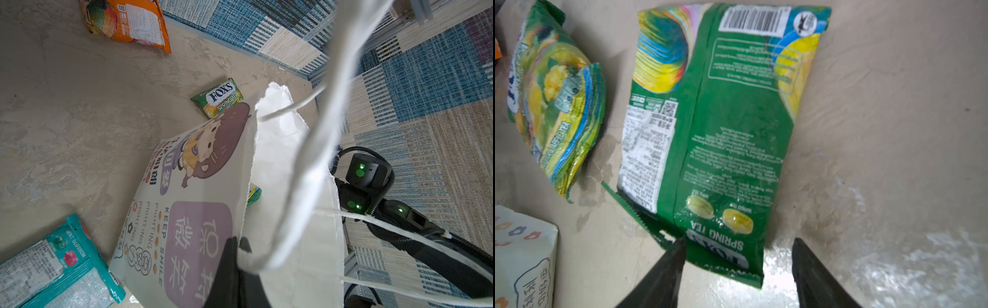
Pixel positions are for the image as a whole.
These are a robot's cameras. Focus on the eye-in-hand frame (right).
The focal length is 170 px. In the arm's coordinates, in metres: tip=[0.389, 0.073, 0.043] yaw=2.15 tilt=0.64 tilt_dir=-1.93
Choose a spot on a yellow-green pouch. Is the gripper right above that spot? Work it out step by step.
Yellow-green pouch: pixel (553, 93)
Spot straight below the gripper: (739, 248)
Error right in the image ≈ -0.154 m
Error up in the image ≈ 0.097 m
Image right, in the arm's axes = (cos(yaw), sin(yaw)) = (cos(2.15), sin(2.15)) = (-0.547, 0.837)
Image up, in the arm's axes = (-sin(yaw), cos(yaw)) = (-0.837, -0.547)
Move = error right * image right + error up * image up = -0.154 * (-0.547, 0.837) + 0.097 * (-0.837, -0.547) = (0.003, -0.182) m
Goal = tip + move = (0.389, 0.073) + (0.003, -0.182) = (0.392, -0.109) m
Length of the move = sqrt(0.003^2 + (-0.182)^2) = 0.182 m
Lined up (within 0.02 m)? 0.182 >= 0.02, so no
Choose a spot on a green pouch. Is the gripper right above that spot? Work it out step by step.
Green pouch: pixel (730, 119)
Spot straight below the gripper: (739, 248)
Error right in the image ≈ -0.003 m
Error up in the image ≈ 0.067 m
Image right, in the arm's axes = (cos(yaw), sin(yaw)) = (cos(2.15), sin(2.15)) = (-0.547, 0.837)
Image up, in the arm's axes = (-sin(yaw), cos(yaw)) = (-0.837, -0.547)
Move = error right * image right + error up * image up = -0.003 * (-0.547, 0.837) + 0.067 * (-0.837, -0.547) = (-0.054, -0.039) m
Goal = tip + move = (0.389, 0.073) + (-0.054, -0.039) = (0.335, 0.034) m
Length of the move = sqrt((-0.054)^2 + (-0.039)^2) = 0.067 m
Lined up (within 0.02 m)? 0.067 >= 0.02, so no
